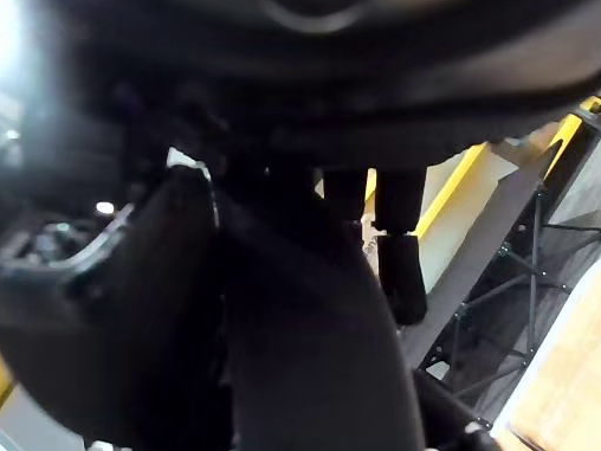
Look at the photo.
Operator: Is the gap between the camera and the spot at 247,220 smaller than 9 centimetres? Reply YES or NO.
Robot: YES.
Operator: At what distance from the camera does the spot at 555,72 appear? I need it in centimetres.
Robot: 5 centimetres.
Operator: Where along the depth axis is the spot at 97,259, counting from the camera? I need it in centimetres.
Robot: 4 centimetres.
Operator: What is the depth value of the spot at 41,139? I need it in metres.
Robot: 0.05 metres.
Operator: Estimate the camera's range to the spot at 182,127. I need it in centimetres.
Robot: 6 centimetres.
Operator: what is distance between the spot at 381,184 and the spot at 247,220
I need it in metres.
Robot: 0.07 metres.
